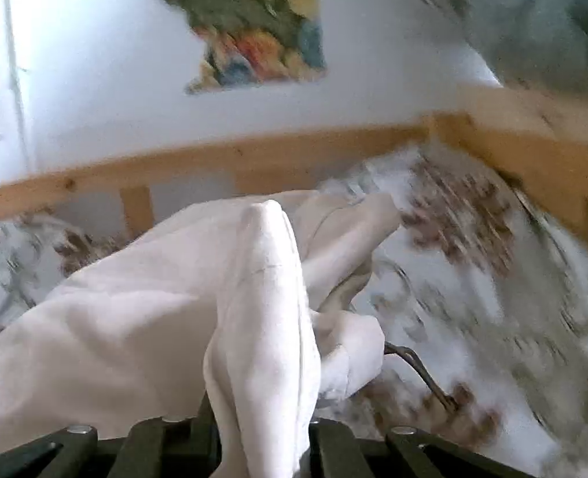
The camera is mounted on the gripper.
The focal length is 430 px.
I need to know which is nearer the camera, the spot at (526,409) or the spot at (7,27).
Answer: the spot at (526,409)
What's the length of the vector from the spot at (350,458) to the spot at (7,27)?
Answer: around 35.6 inches
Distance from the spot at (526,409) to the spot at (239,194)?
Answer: around 21.6 inches
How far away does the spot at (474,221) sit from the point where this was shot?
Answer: around 19.0 inches
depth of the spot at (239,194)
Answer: around 27.8 inches
